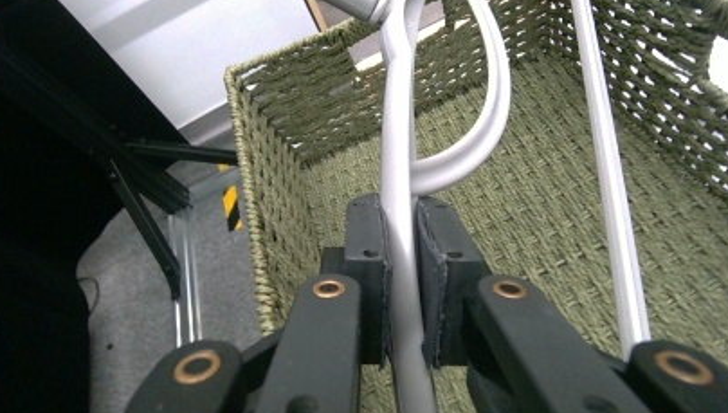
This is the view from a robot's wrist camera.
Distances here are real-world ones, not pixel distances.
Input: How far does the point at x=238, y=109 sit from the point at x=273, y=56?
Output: Approximately 5.4 centimeters
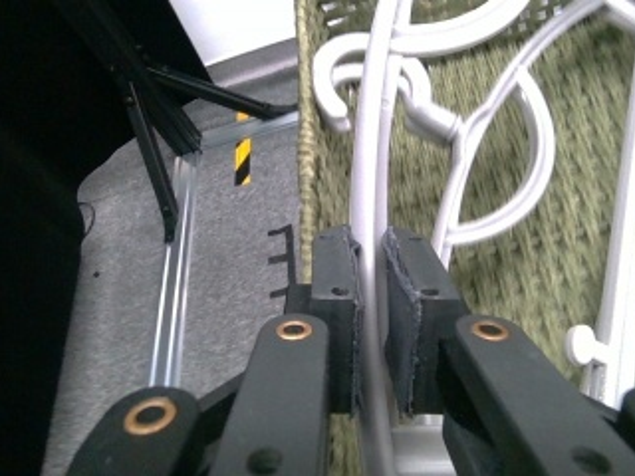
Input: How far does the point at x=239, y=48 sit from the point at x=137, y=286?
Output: Approximately 81.5 centimeters
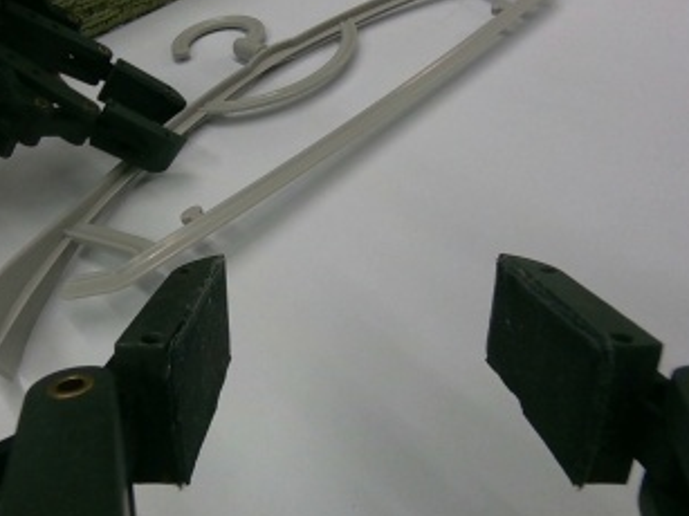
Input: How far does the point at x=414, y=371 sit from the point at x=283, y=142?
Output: Approximately 14.2 centimeters
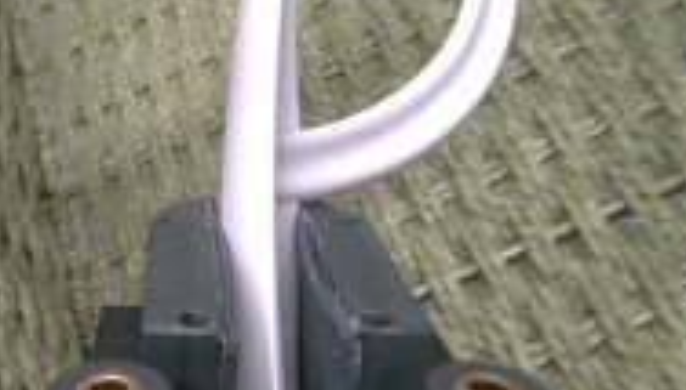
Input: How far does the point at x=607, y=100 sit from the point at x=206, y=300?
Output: Approximately 16.0 centimeters
